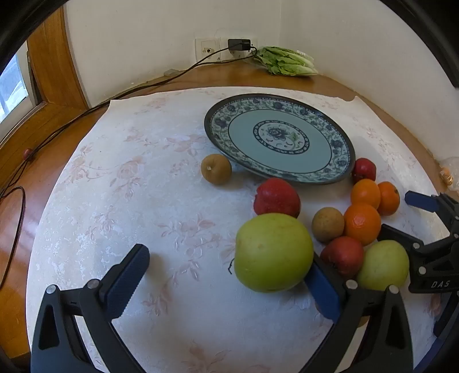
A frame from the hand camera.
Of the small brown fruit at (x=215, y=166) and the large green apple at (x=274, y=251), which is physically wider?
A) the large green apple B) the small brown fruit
A)
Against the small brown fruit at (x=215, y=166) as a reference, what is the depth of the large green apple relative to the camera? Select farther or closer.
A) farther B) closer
B)
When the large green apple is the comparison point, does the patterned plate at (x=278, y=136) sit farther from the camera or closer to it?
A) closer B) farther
B)
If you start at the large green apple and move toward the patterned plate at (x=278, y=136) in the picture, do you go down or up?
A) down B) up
B)
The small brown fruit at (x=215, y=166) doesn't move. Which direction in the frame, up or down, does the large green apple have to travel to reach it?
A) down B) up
B)
